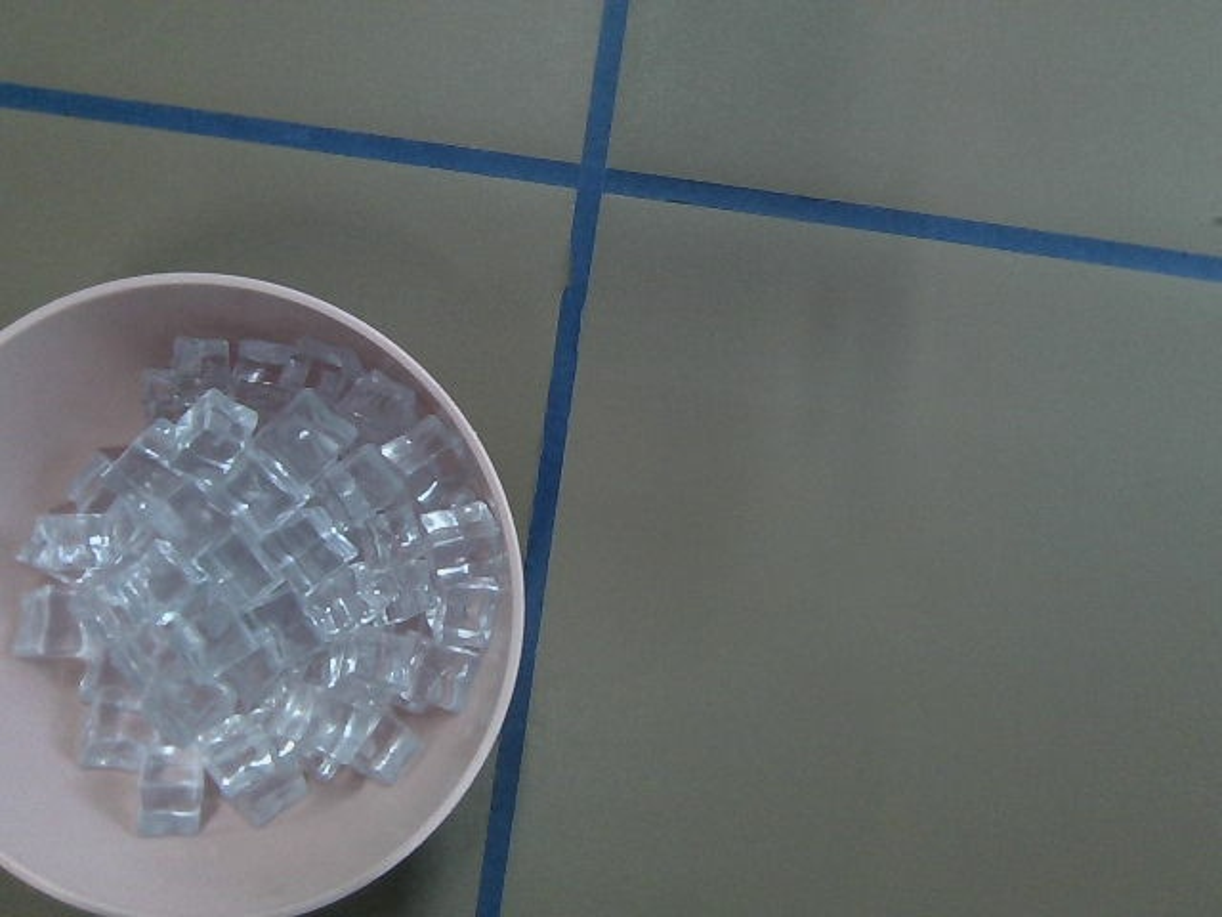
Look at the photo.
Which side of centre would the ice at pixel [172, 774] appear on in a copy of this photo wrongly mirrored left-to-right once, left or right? right
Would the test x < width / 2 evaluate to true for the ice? yes
